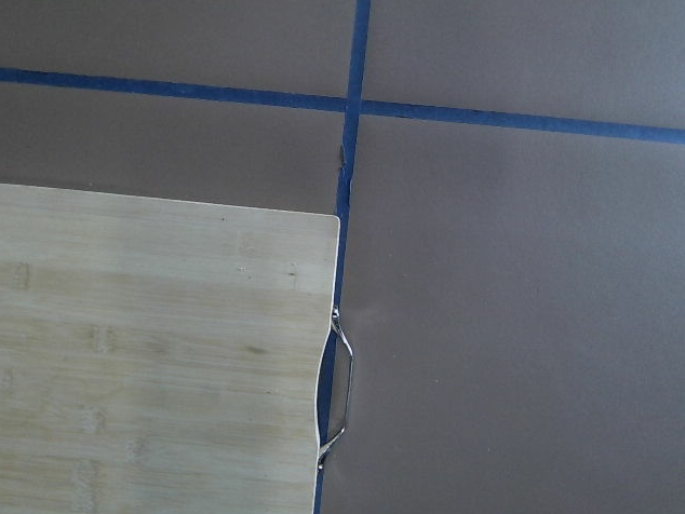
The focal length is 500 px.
- The surface at <189, 401>: more than 60 centimeters from the lens or not? True or false?
- False
- How far is the surface at <222, 448> from where the picture was taken?
- 35.4 centimeters
- From this vantage point, how far off is the surface at <318, 339>?
- 35.1 centimeters
